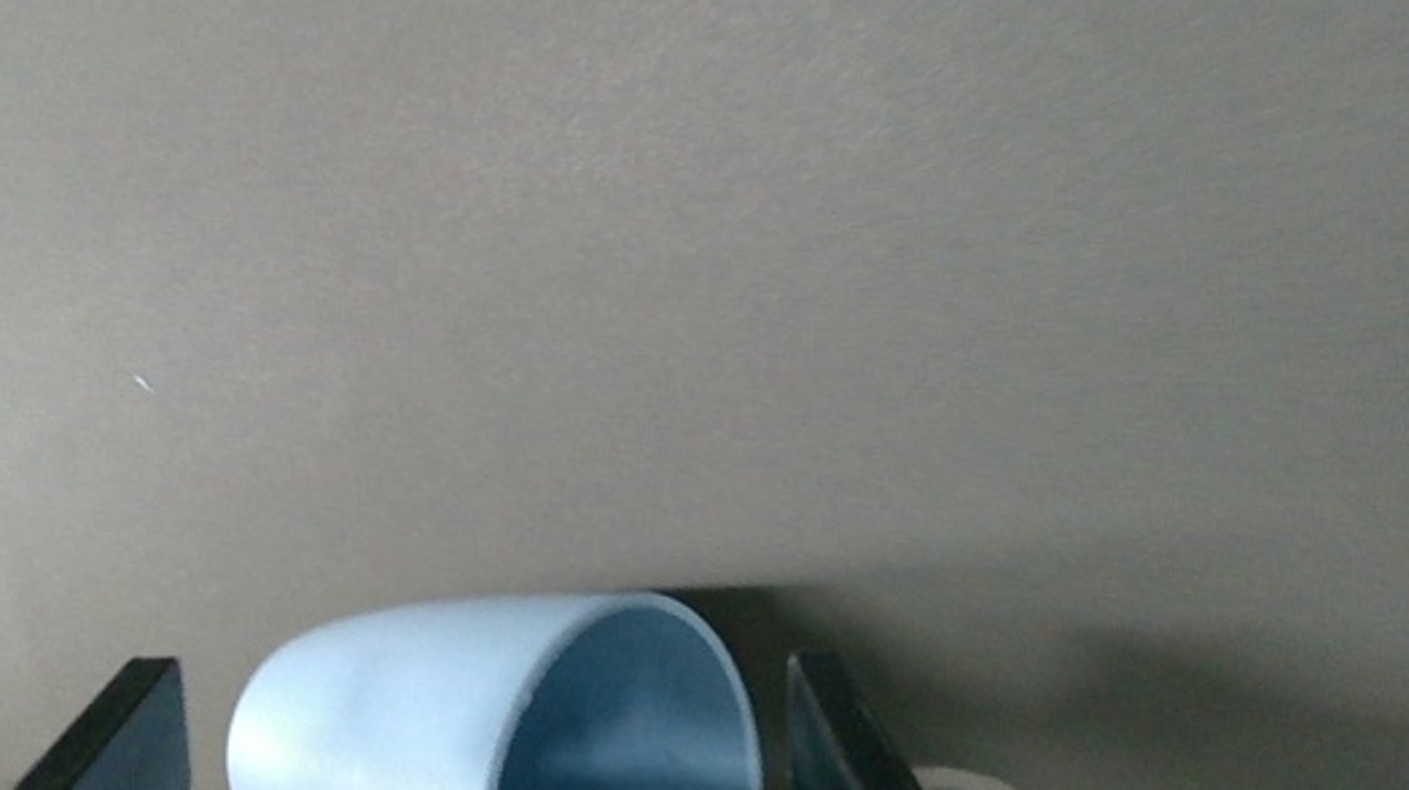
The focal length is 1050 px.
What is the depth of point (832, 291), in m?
0.20
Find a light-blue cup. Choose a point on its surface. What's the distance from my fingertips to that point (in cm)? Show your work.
Where the fingertips would meet: pixel (491, 722), depth ≈ 16.4 cm
Light-blue cup: pixel (522, 775), depth ≈ 24.8 cm
Ahead = object depth - fingertip depth = 24.8 - 16.4 = 8.4 cm
Right of the fingertips ≈ 0.2 cm
Down from the fingertips ≈ 4.5 cm
Total distance = √(ahead² + right² + down²) = √(8.4² + 0.2² + 4.5²) = 9.5 cm
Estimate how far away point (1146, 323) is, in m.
0.17
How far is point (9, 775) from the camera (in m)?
0.46
